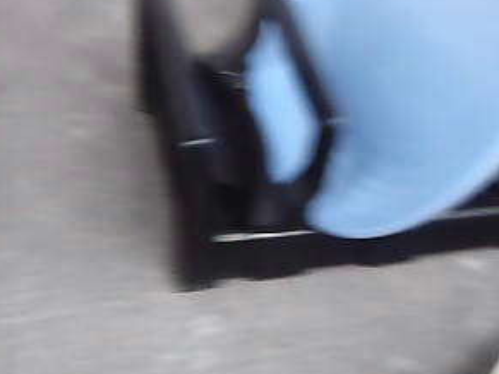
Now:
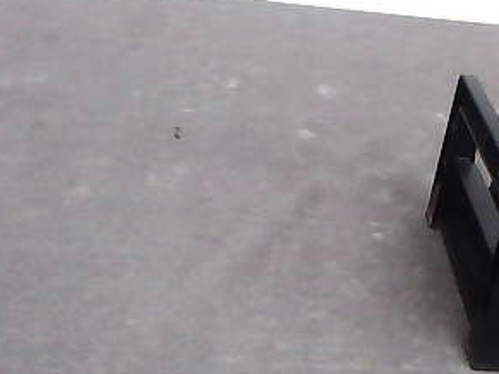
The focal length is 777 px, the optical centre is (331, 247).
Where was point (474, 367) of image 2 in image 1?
[179, 290]
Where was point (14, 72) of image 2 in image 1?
out of view
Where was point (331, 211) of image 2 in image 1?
[21, 105]
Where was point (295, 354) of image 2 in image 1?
out of view
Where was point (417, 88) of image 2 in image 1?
out of view
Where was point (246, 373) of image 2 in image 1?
out of view
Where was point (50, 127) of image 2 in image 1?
out of view
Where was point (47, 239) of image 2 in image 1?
out of view
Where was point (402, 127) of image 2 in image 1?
out of view
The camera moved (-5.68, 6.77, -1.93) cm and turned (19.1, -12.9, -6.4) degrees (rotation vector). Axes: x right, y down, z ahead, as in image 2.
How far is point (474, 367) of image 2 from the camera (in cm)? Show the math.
In image 1: (179, 290)
Lens distortion: small
Corrected for the turn = (179, 290) rotated by (-19.1, 12.9, 6.4) degrees = (333, 553)
Shift in y = 553 - 367 = 186 px
Pixels from centre = 553 - 247 = 306 px
Depth = (focal length × move down - pixels from centre × move ahead) / shift = (777 × 6.77 - 306 × (-1.93)) / 186 = (5260.29 - (-590.58)) / 186 = 5850.87 / 186 = 31.5 cm
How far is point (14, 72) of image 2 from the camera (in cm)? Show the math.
In image 1: out of view, so can't triangulate
Depth by eye ≈ 50.3 cm
